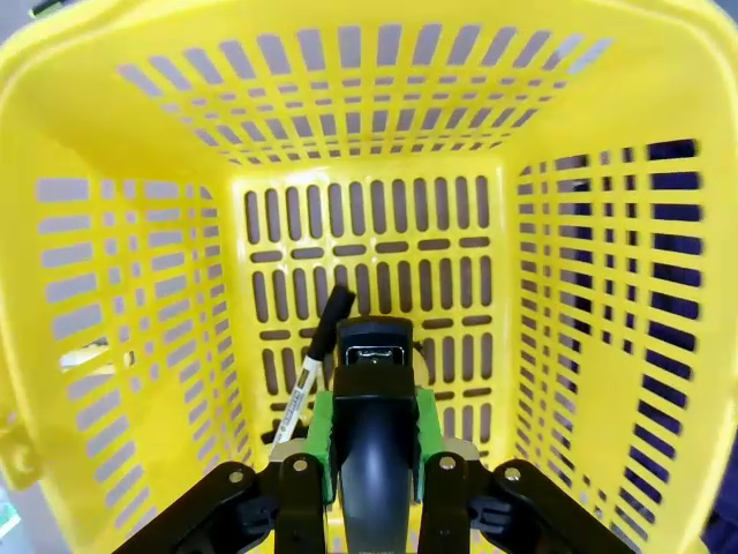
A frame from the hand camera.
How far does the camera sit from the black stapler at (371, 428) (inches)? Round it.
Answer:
It's roughly 5 inches from the lens.
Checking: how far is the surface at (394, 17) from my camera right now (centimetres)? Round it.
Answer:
Around 10 centimetres.
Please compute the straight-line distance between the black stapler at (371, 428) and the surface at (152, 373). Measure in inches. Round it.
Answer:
The distance is about 4 inches.
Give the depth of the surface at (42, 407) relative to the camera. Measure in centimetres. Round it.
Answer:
10 centimetres.
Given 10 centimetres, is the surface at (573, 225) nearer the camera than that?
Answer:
Nope
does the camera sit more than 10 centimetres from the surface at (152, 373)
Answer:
Yep
